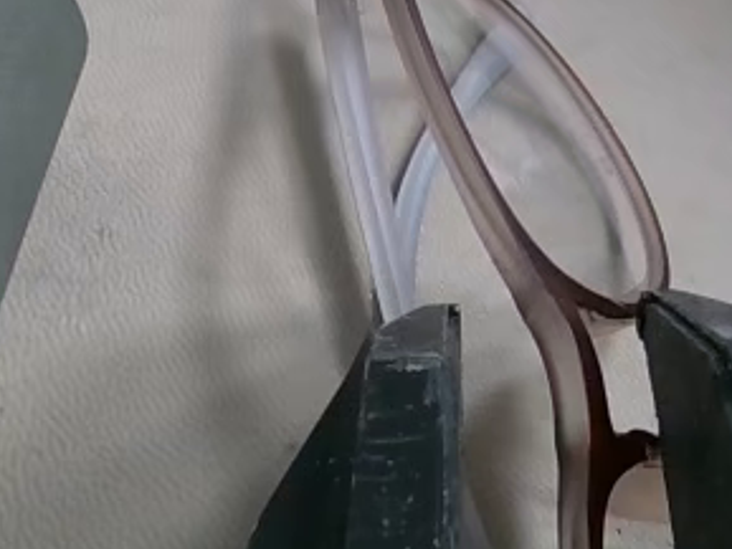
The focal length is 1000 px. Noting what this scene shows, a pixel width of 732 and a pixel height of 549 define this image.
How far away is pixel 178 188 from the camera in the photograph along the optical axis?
0.407 feet

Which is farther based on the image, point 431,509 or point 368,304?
point 368,304

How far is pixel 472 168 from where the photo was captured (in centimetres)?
11.4

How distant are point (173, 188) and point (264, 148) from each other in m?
0.01

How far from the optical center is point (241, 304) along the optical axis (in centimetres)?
11.9

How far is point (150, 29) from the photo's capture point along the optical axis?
134mm

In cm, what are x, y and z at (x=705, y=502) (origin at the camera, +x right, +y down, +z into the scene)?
(2.7, 1.8, 7.8)

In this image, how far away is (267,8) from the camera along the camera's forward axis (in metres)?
0.14

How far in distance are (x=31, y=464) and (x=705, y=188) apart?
0.357ft

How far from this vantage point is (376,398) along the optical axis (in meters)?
0.08

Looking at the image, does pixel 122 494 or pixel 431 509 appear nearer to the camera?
pixel 431 509

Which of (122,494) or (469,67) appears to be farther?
(469,67)

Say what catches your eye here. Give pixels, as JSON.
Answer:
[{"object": "glasses", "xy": [502, 120]}]

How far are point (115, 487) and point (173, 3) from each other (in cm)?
6.7

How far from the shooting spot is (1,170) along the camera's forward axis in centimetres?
9.0

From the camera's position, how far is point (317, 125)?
0.445 ft

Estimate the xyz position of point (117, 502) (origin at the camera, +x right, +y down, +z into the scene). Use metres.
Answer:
(-0.025, 0.023, 0.105)

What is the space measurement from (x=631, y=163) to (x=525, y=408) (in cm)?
4.2
